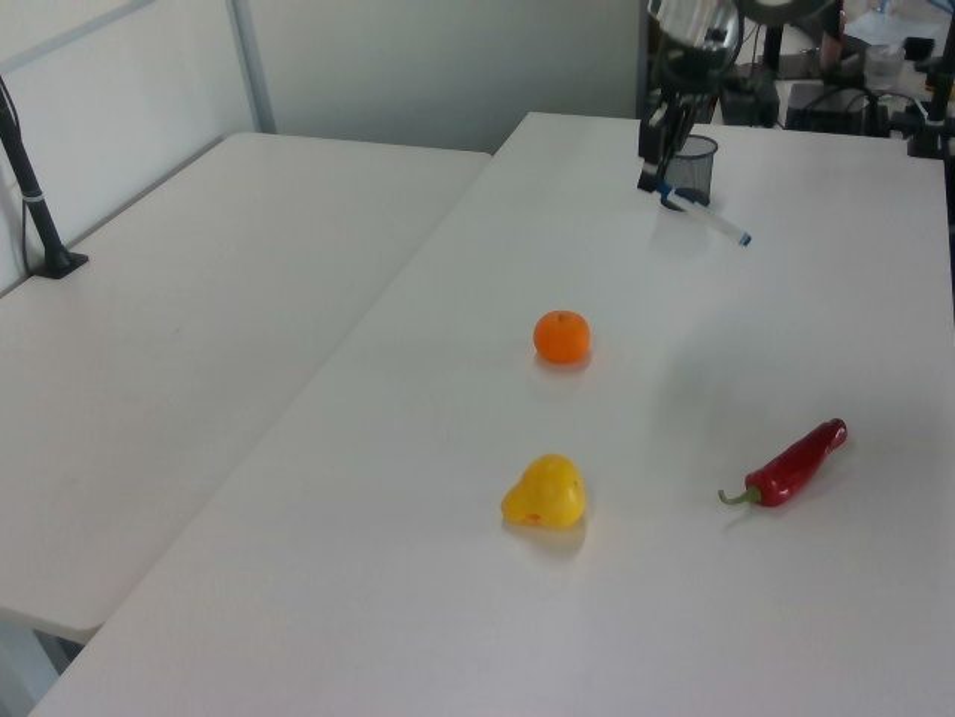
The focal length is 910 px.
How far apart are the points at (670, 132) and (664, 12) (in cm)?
13.2
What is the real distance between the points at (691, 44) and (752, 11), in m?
0.128
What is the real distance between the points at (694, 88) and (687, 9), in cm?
8.6
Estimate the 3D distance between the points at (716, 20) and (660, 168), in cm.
18.2
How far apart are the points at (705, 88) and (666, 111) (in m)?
0.048
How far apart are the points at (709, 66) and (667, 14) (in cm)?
7.3
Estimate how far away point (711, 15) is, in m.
0.970
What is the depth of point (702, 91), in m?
1.024
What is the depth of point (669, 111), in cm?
103.1
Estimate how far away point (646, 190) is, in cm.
111.0
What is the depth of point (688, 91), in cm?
102.1
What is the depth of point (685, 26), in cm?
98.3
